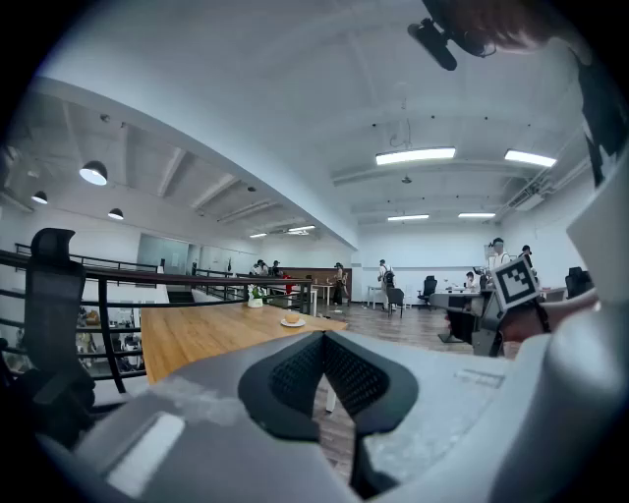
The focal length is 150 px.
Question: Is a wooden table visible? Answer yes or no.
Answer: yes

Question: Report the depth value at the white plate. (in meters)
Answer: 0.85 meters

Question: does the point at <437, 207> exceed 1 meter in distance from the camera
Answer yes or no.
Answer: yes

